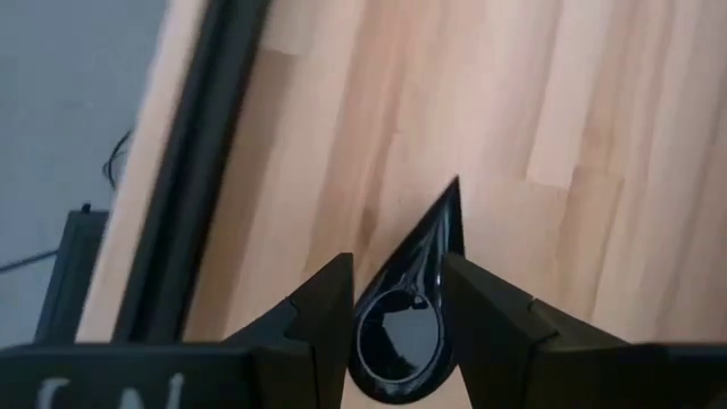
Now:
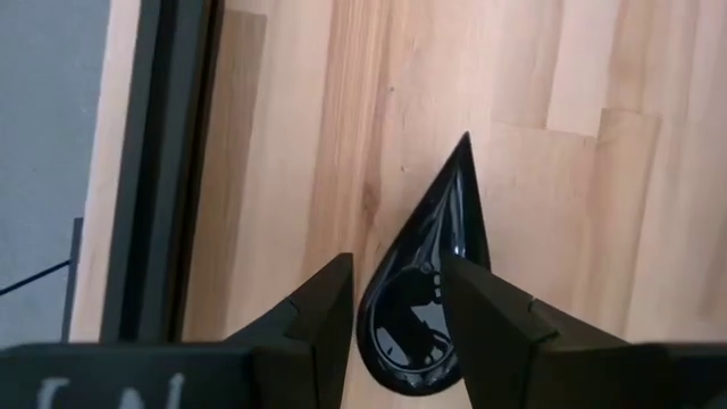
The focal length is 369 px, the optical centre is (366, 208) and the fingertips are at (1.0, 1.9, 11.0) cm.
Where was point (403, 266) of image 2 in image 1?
[392, 284]
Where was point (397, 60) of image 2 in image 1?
[404, 106]
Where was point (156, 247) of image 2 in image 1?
[177, 250]
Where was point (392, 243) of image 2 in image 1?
[384, 264]
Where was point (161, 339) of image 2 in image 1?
[168, 338]
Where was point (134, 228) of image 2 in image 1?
[161, 231]
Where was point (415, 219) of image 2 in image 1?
[405, 245]
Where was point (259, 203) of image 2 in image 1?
[270, 214]
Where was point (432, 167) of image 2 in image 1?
[424, 201]
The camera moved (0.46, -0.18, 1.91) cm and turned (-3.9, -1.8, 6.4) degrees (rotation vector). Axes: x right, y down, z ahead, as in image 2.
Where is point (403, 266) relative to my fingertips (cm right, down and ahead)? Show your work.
Same point in image 1: (392, 284)
Lens distortion: small
Corrected for the turn = (392, 284) rotated by (3.9, 1.8, -6.4) degrees = (410, 254)
Shift in y = 254 - 266 = -12 px
Pixels from centre = 254 - 208 = 46 px
Depth = (focal length · move down - pixels from centre · move ahead) / shift = (369 · (-0.18) - 46 · 1.91) / (-12) = (-66.42 - 87.86) / (-12) = -154.28 / (-12) = 12.9 cm
Right of the camera = (x - centre x) · depth / focal length = (403 - 366) · 12.9 / 369 = 1.3 cm
Down from the camera = (y - centre y) · depth / focal length = (266 - 208) · 12.9 / 369 = 2.0 cm
From the fingertips = (right, down, depth) - fingertips = (1.3, 2.0, 12.9) - (1.0, 1.9, 11.0) = (0.3, 0.1, 1.9) cm
Is that point where the fingertips would close? no
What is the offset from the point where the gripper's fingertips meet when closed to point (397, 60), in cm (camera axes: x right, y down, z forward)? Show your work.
Same point in image 1: (404, 106)
Lens distortion: small
Corrected for the turn = (404, 106) rotated by (3.9, 1.8, -6.4) degrees = (403, 74)
Shift in y = 74 - 60 = 14 px
Pixels from centre = 74 - 208 = -134 px
Depth = (focal length · move down - pixels from centre · move ahead) / shift = (369 · (-0.18) - (-134) · 1.91) / 14 = (-66.42 - (-255.94)) / 14 = 189.52 / 14 = 13.5 cm
Right of the camera = (x - centre x) · depth / focal length = (397 - 366) · 13.5 / 369 = 1.1 cm
Down from the camera = (y - centre y) · depth / focal length = (60 - 208) · 13.5 / 369 = -5.4 cm
From the fingertips = (right, down, depth) - fingertips = (1.1, -5.4, 13.5) - (1.0, 1.9, 11.0) = (0.1, -7.3, 2.5) cm
Is that point where the fingertips would close? no
